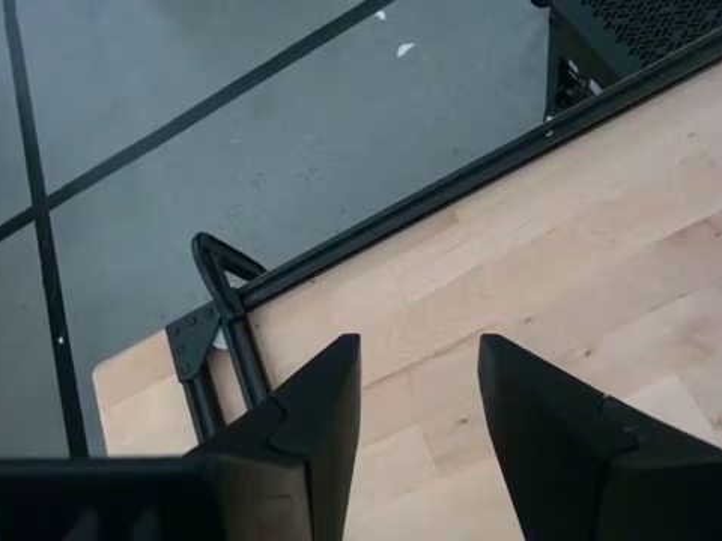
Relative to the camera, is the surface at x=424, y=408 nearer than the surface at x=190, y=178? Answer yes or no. yes
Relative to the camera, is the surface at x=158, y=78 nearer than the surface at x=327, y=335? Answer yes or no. no
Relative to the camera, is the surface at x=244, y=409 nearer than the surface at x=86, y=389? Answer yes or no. yes
